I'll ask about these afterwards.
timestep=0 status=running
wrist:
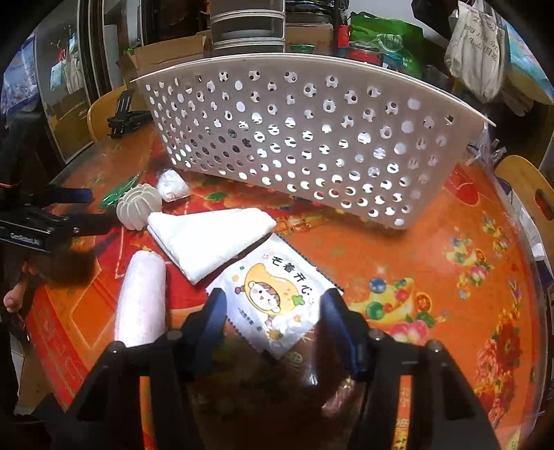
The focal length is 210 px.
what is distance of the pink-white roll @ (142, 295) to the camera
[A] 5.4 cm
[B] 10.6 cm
[B] 10.6 cm
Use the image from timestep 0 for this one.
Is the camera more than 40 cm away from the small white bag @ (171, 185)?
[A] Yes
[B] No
[B] No
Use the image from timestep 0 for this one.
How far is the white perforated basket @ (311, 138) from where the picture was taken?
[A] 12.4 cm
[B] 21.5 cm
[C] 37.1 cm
[A] 12.4 cm
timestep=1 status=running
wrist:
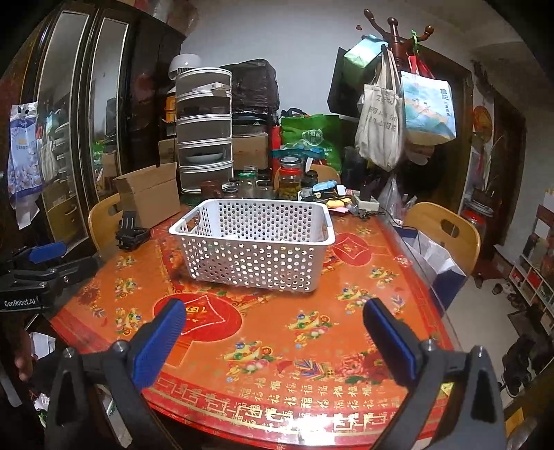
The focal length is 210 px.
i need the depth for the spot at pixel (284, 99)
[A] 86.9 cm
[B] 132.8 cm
[B] 132.8 cm
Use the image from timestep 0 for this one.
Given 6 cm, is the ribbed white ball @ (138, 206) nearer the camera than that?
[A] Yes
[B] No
[B] No
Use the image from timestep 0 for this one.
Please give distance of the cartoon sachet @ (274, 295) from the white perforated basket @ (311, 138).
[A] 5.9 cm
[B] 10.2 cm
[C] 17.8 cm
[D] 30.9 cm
[B] 10.2 cm
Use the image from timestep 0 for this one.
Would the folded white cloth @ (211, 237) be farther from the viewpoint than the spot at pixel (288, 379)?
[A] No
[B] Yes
[B] Yes
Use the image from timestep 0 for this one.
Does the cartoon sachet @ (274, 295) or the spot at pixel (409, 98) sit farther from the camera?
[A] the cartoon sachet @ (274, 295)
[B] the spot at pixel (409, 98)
[A] the cartoon sachet @ (274, 295)
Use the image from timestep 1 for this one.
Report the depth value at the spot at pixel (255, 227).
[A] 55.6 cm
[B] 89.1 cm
[A] 55.6 cm
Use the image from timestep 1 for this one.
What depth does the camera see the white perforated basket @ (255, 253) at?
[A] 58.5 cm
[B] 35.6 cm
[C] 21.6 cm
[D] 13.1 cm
[B] 35.6 cm
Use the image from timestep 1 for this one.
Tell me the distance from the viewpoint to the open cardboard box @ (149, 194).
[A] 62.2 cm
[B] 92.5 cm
[A] 62.2 cm
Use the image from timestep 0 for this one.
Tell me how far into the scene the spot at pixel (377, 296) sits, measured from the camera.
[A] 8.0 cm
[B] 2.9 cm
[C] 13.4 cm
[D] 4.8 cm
[C] 13.4 cm
